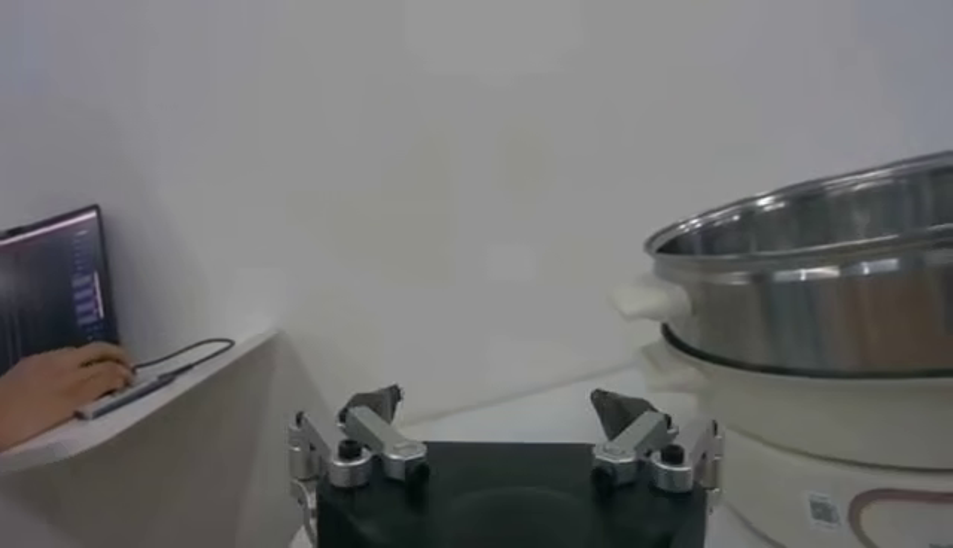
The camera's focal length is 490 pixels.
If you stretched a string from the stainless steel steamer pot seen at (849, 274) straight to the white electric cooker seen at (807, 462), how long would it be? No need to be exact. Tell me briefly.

I'd say 12cm.

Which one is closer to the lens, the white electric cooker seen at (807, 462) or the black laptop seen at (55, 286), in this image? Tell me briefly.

The white electric cooker is in front.

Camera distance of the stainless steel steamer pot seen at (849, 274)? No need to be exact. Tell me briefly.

It's about 24cm away.

